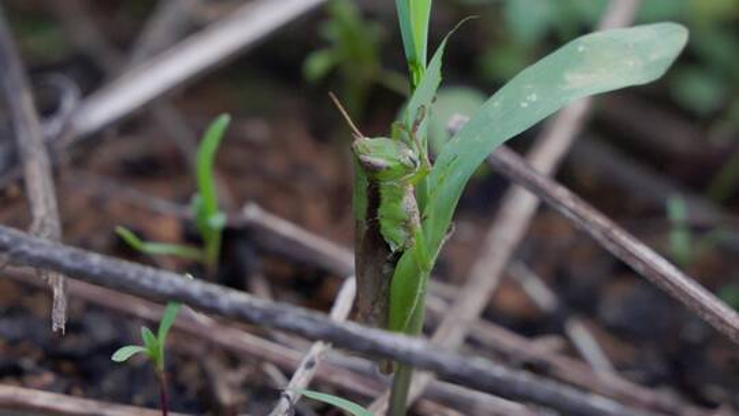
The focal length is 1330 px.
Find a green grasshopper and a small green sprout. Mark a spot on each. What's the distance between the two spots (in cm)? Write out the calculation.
Green grasshopper: at (383, 212), depth ≈ 16.8 cm
Small green sprout: at (199, 210), depth ≈ 20.7 cm
Difference in the image plane ≈ 2.8 cm
Depth difference = 20.7 - 16.8 = 3.9 cm
Total distance = sqrt(difference in the image plane^2 + depth difference^2) = sqrt(2.8^2 + 3.9^2) = 4.8 cm
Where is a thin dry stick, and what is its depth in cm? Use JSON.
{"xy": [554, 309], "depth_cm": 23.2}
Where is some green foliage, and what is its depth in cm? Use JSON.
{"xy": [522, 114], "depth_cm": 16.8}
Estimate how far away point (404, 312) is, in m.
0.17
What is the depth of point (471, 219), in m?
0.26
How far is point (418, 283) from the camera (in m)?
0.17
